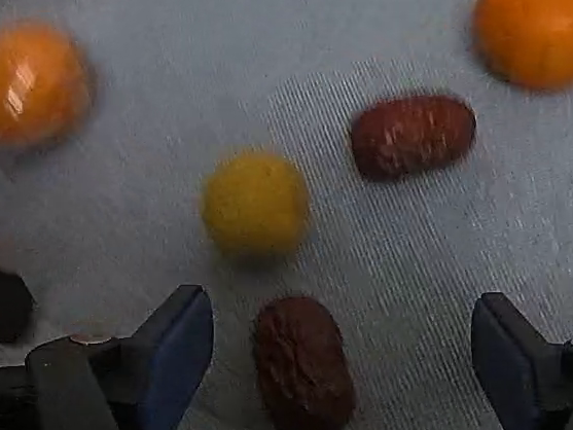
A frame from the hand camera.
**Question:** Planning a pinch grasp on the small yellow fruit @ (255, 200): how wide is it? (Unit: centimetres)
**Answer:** Approximately 2.6 cm

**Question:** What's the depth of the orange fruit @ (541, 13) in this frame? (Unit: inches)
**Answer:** Approximately 7.8 in

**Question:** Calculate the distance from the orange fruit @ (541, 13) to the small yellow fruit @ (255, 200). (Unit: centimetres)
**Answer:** Approximately 8.9 cm

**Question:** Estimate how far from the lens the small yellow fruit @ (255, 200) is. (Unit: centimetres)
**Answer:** Approximately 18.1 cm

